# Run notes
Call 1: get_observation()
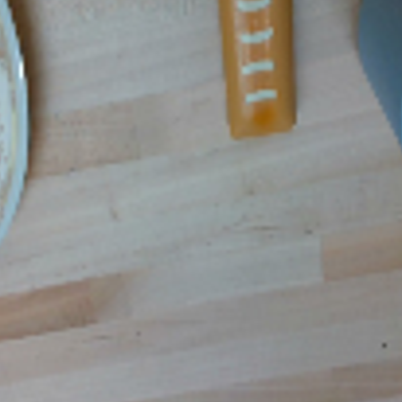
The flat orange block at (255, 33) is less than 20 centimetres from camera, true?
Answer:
no
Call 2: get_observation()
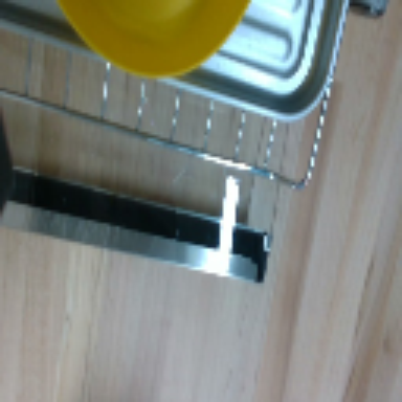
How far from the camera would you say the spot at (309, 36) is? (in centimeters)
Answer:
26 centimetres
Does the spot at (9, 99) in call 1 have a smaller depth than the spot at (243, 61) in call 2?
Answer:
no
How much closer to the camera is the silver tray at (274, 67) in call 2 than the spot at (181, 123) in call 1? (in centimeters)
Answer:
7 centimetres
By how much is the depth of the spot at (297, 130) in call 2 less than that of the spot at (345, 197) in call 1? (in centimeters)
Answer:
5 centimetres
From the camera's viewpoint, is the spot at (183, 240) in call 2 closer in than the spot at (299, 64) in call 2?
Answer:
no
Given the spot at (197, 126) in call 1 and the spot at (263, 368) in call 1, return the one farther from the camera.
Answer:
the spot at (263, 368) in call 1
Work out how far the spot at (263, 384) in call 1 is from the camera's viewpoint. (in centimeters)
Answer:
43 centimetres
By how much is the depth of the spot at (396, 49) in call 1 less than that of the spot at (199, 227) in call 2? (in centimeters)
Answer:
7 centimetres
